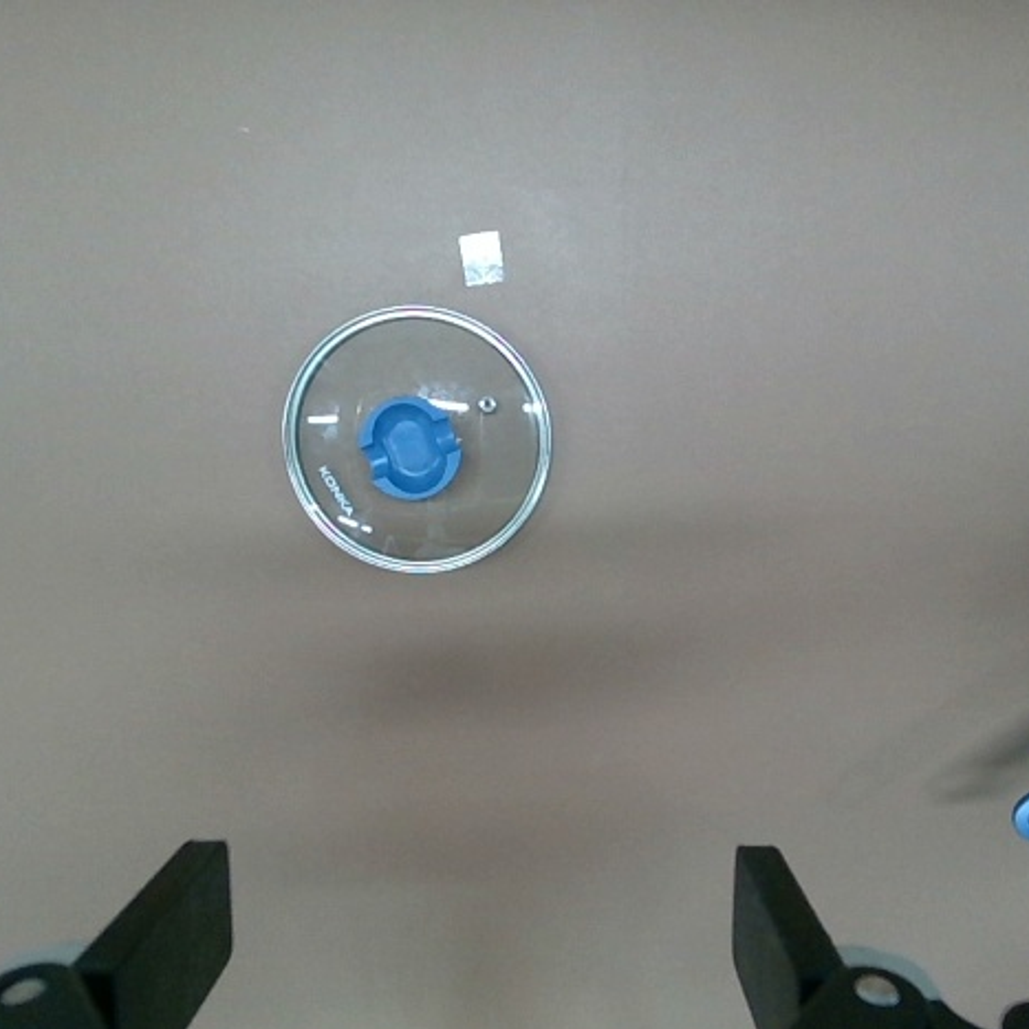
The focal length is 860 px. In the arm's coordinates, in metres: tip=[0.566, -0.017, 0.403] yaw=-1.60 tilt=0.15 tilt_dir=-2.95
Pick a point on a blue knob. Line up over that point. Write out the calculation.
Blue knob: pixel (408, 439)
Where the gripper would land: (504, 491)
Offset right in the picture: about -0.054 m
Offset up in the picture: about 0.041 m
Picture right, in the arm's axes = (cos(yaw), sin(yaw)) = (cos(-1.60), sin(-1.60)) = (-0.029, -1.000)
Picture up, in the arm's axes = (-sin(yaw), cos(yaw)) = (1.000, -0.029)
Move = offset right * picture right + offset up * picture up = -0.054 * (-0.029, -1.000) + 0.041 * (1.000, -0.029) = (0.043, 0.053) m
New position = tip + move = (0.566, -0.017) + (0.043, 0.053) = (0.609, 0.036) m
Length of the move = sqrt(0.043^2 + 0.053^2) = 0.068 m
Already lined up (within 0.02 m)? 0.068 >= 0.02, so no
